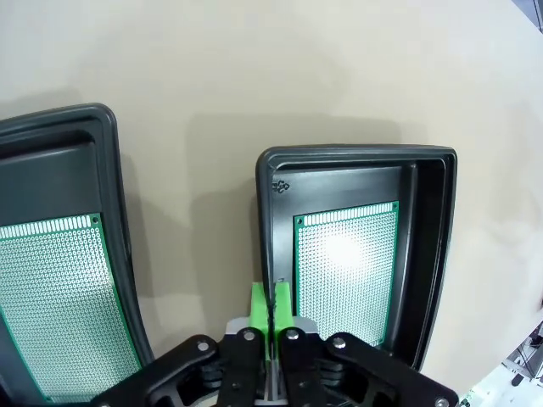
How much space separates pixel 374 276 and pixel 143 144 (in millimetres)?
155

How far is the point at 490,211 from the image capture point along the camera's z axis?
26.5 centimetres

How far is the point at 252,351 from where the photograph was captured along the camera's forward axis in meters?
0.10

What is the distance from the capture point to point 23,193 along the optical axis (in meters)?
0.12

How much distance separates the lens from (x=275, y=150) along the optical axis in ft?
0.38

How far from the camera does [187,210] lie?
0.504 feet

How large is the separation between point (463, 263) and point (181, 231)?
0.26 meters

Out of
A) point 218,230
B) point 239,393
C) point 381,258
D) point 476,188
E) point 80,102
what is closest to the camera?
point 239,393

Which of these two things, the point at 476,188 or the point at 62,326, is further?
the point at 476,188

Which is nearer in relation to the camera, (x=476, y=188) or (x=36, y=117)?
(x=36, y=117)

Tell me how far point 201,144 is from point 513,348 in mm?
647

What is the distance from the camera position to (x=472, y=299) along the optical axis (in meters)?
0.28

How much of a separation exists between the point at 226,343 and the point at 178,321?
0.227 feet

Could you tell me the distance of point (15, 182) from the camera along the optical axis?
112 millimetres

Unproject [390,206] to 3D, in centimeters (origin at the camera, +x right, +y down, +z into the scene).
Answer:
(7.2, -0.1, 17.6)

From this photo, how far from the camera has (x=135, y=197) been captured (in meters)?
0.14

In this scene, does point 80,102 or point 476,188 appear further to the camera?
point 476,188

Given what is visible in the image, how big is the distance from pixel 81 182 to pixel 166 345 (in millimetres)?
104

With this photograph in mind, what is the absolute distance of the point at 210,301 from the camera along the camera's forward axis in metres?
0.17

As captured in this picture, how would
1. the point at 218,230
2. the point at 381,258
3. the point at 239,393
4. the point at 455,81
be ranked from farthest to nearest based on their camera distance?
the point at 455,81, the point at 381,258, the point at 218,230, the point at 239,393

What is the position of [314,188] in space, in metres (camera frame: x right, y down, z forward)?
(0.022, -0.010, 0.156)

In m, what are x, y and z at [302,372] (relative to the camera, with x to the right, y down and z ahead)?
(0.010, 0.053, 0.088)

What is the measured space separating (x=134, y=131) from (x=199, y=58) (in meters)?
0.05
